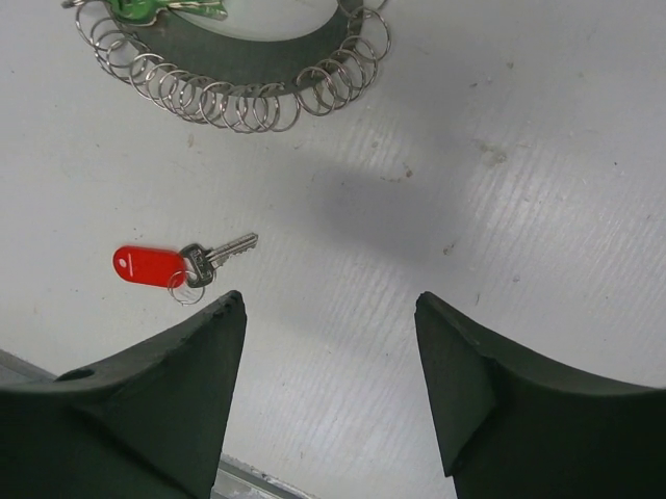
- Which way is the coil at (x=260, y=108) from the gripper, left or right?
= left
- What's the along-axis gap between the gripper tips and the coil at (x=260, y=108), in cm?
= 10.2
